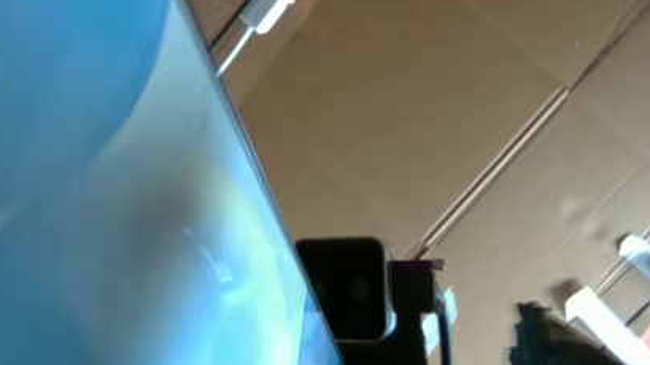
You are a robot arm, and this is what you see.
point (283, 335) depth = 11 cm
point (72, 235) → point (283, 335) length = 6 cm
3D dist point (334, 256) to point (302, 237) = 80 cm
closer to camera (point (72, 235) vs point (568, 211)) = point (72, 235)
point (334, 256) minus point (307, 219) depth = -78 cm
